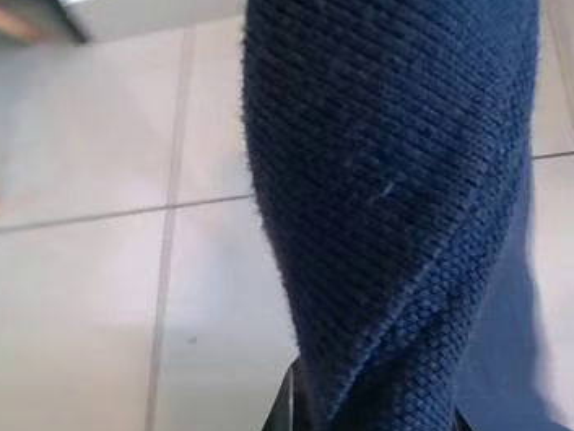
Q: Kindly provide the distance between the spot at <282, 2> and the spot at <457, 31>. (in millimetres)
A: approx. 16 mm
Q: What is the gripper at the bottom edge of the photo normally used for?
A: Grasping and holding things
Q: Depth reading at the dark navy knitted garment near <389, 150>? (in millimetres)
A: approx. 60 mm
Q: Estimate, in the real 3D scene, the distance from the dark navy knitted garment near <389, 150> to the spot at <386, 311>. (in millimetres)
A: approx. 15 mm
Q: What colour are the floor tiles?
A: White or off-white
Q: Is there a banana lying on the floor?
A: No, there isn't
